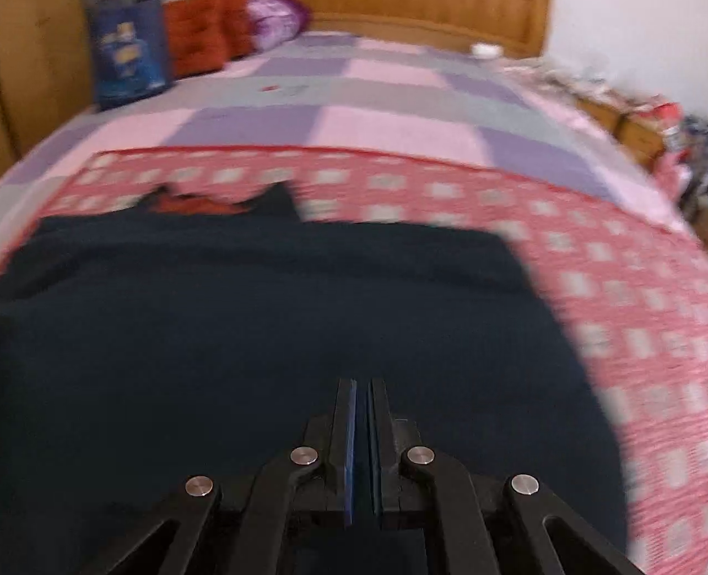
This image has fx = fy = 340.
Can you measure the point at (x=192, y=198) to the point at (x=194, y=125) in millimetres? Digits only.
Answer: 386
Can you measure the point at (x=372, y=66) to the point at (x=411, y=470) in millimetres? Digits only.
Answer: 1191
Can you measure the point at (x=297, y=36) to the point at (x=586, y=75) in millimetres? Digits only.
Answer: 1593
